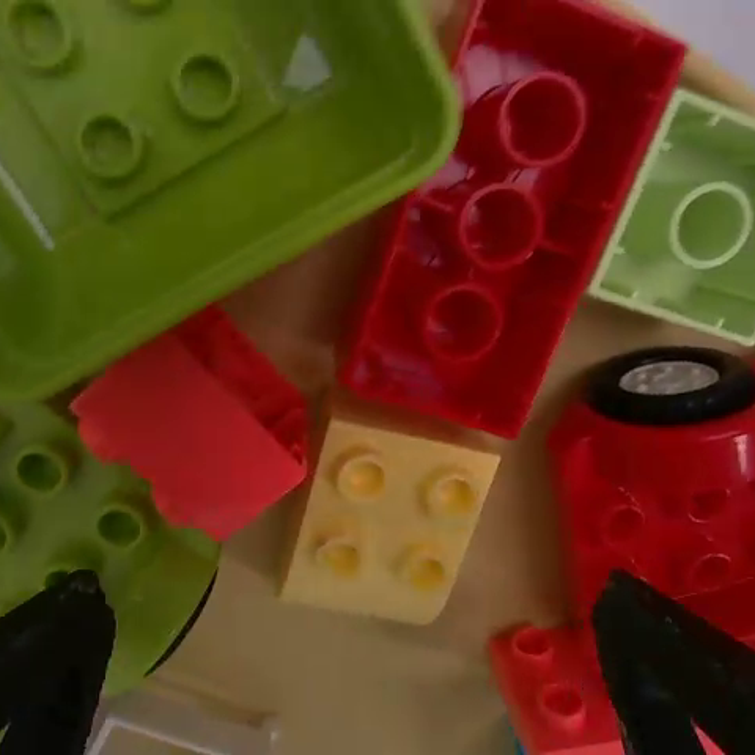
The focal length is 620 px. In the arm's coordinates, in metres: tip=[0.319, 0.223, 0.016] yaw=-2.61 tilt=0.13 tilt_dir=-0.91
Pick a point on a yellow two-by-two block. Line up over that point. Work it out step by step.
Yellow two-by-two block: at (389, 522)
Spot straight below the gripper: (350, 524)
Error right in the image ≈ 0.007 m
Error up in the image ≈ 0.000 m
Image right, in the arm's axes = (cos(yaw), sin(yaw)) = (cos(-2.61), sin(-2.61)) = (-0.862, -0.507)
Image up, in the arm's axes = (-sin(yaw), cos(yaw)) = (0.507, -0.862)
Move = error right · image right + error up · image up = 0.007 · (-0.862, -0.507) + 0.000 · (0.507, -0.862) = (-0.006, -0.004) m
New position = tip + move = (0.319, 0.223) + (-0.006, -0.004) = (0.313, 0.219) m
Distance to move = √((-0.006)² + (-0.004)²) = 0.007 m
Lined up before moving (within 0.02 m)? 0.007 < 0.02, so yes
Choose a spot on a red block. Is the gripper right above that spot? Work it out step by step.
Red block: at (489, 238)
Spot straight below the gripper: (350, 524)
Error right in the image ≈ 0.022 m
Error up in the image ≈ 0.053 m
Image right, in the arm's axes = (cos(yaw), sin(yaw)) = (cos(-2.61), sin(-2.61)) = (-0.862, -0.507)
Image up, in the arm's axes = (-sin(yaw), cos(yaw)) = (0.507, -0.862)
Move = error right · image right + error up · image up = 0.022 · (-0.862, -0.507) + 0.053 · (0.507, -0.862) = (0.008, -0.057) m
New position = tip + move = (0.319, 0.223) + (0.008, -0.057) = (0.327, 0.166) m
Distance to move = √(0.008² + (-0.057)²) = 0.058 m
Lined up (within 0.02 m)? 0.058 ≥ 0.02, so no
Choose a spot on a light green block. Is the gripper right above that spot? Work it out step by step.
Light green block: at (710, 220)
Spot straight below the gripper: (350, 524)
Error right in the image ≈ 0.059 m
Error up in the image ≈ 0.056 m
Image right, in the arm's axes = (cos(yaw), sin(yaw)) = (cos(-2.61), sin(-2.61)) = (-0.862, -0.507)
Image up, in the arm's axes = (-sin(yaw), cos(yaw)) = (0.507, -0.862)
Move = error right · image right + error up · image up = 0.059 · (-0.862, -0.507) + 0.056 · (0.507, -0.862) = (-0.022, -0.078) m
New position = tip + move = (0.319, 0.223) + (-0.022, -0.078) = (0.297, 0.145) m
Distance to move = √((-0.022)² + (-0.078)²) = 0.081 m
Lined up (within 0.02 m)? 0.081 ≥ 0.02, so no
